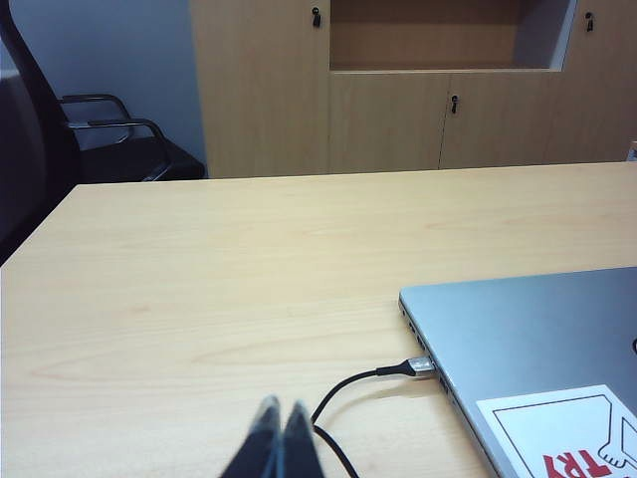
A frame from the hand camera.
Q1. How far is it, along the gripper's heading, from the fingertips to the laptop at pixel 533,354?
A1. 18.0cm.

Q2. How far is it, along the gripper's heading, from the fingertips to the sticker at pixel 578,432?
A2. 11.3cm.

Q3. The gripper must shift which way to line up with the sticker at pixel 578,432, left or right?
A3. Right.

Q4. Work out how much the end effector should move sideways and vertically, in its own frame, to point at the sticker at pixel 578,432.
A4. 15.4cm right, then 14.6cm down.

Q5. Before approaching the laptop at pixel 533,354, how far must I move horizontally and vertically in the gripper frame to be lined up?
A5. 15.4cm right, then 14.7cm down.

